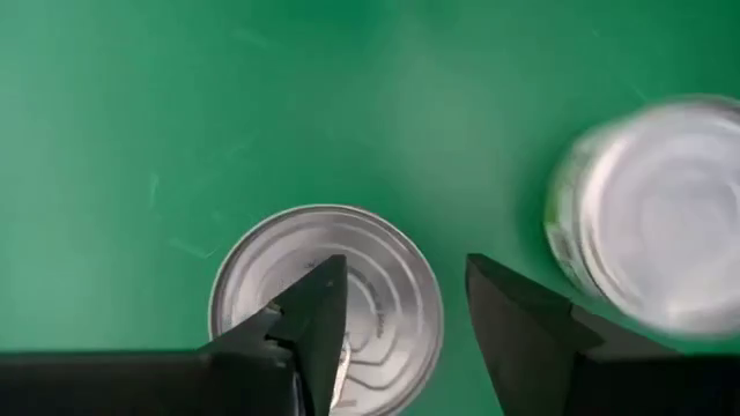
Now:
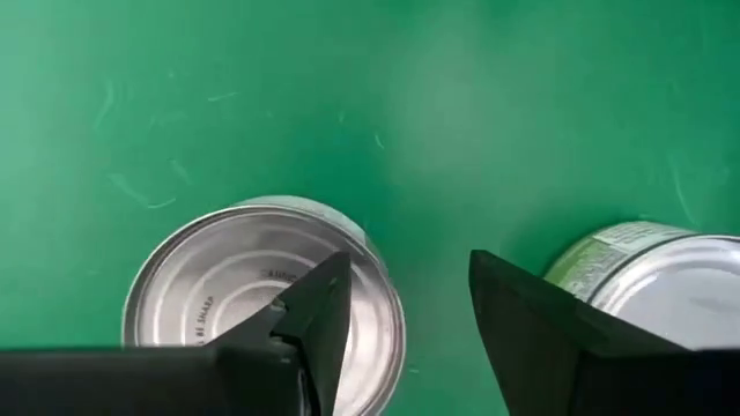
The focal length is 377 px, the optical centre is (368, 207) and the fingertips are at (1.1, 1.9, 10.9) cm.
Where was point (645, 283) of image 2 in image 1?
[613, 184]
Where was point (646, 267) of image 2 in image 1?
[608, 165]
